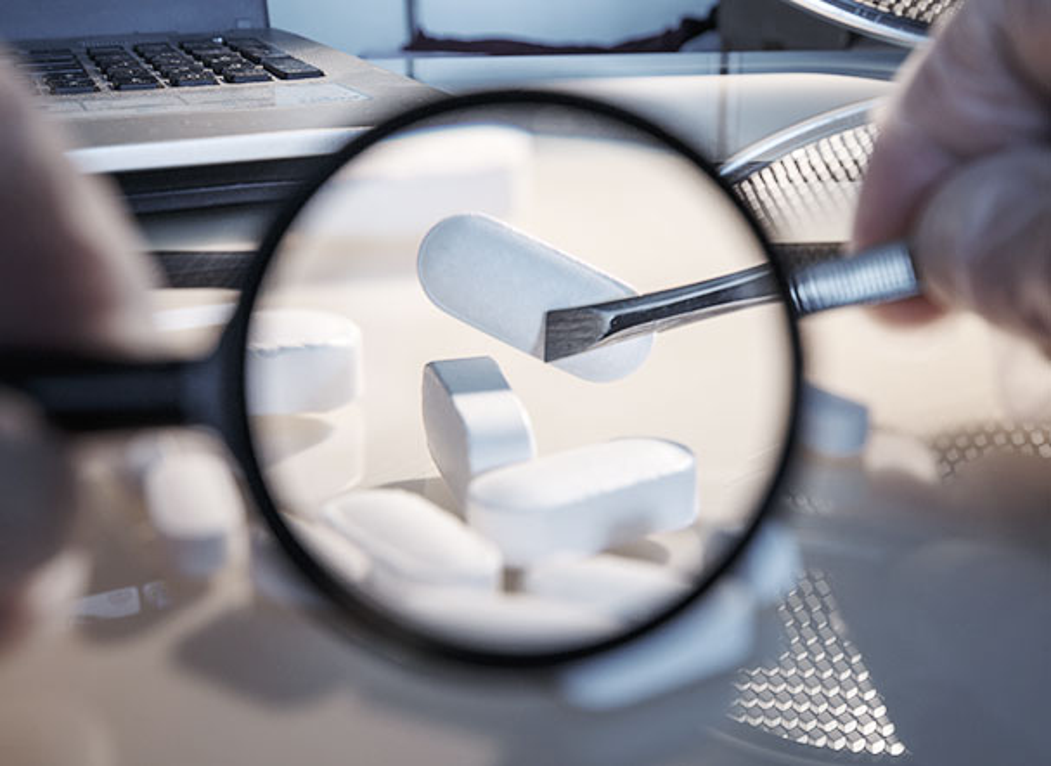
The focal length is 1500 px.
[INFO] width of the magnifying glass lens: 7.8 cm
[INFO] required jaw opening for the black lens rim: 6.5 cm
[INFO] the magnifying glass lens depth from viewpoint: 21.9 cm
